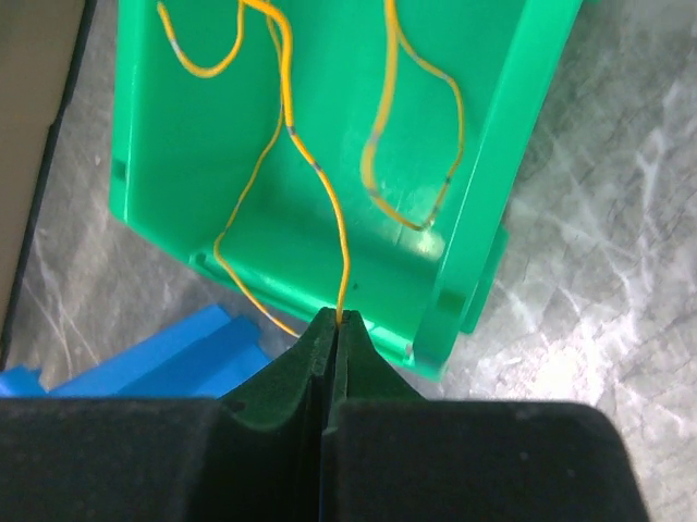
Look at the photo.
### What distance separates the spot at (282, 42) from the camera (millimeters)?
Roughly 188 mm

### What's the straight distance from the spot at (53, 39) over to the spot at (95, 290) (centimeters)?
Roughly 14.8 cm

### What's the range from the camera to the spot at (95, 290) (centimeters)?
Roughly 30.1 cm

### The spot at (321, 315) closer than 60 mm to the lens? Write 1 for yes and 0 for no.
0

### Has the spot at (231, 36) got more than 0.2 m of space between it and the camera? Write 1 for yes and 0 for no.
0

